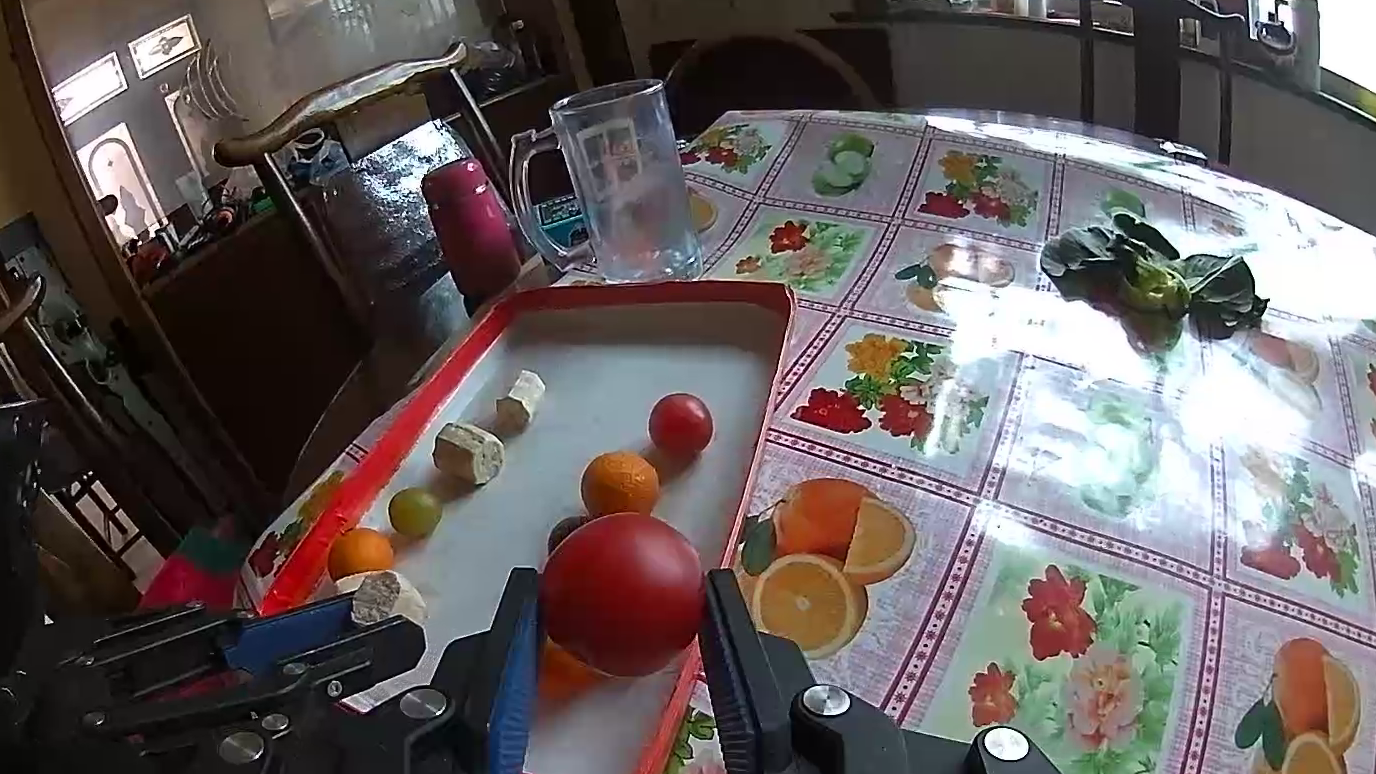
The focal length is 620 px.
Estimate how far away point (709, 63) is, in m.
1.64
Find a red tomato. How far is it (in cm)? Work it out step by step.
Position in the image: (621, 585)
Opposite edges: (540, 594), (703, 594)
Apparent size = 703 - 540 = 163 px
True size ~ 3.0 cm
Distance = focal length * true size / apparent size = 620 * 3.0 / 163 = 11.4 cm
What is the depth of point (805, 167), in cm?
49.6
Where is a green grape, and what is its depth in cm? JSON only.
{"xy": [415, 513], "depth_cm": 29.7}
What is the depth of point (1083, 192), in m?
0.36
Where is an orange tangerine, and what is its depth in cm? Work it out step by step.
Position in the image: (621, 481)
Opposite edges: (581, 484), (658, 481)
Apparent size = sqrt((658 - 581)**2 + (484 - 481)**2) = 77 px
True size ~ 3.5 cm
Distance = focal length * true size / apparent size = 620 * 3.5 / 77 = 28.2 cm
